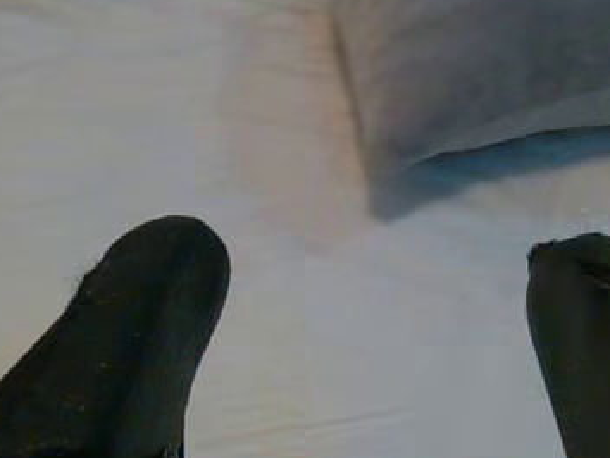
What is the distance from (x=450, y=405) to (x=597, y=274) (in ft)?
0.649

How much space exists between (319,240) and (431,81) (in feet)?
0.295

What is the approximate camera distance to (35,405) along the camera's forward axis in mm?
63

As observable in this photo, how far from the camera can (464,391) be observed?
0.275 metres

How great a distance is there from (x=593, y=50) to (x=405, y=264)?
12.3 centimetres

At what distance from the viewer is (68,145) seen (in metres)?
0.397

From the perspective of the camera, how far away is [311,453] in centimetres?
26.1

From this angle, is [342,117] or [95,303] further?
[342,117]

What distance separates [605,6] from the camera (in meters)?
0.290

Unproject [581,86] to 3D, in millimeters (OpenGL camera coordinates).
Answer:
(123, 63, -308)

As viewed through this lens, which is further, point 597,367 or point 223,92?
point 223,92

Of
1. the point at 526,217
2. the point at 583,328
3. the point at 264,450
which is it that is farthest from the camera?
the point at 526,217

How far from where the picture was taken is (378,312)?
30.2cm

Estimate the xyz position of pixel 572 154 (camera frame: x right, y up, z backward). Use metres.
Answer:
(0.139, 0.039, -0.360)

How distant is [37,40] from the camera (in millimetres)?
483

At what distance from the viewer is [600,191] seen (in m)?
0.342

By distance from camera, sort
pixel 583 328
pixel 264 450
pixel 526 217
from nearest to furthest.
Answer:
pixel 583 328 → pixel 264 450 → pixel 526 217

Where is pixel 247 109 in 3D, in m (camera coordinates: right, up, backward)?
(-0.034, 0.070, -0.409)

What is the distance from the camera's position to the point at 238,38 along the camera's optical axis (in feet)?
1.522

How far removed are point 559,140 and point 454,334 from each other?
137 mm

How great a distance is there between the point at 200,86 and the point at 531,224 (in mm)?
214

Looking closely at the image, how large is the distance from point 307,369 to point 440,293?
0.068m
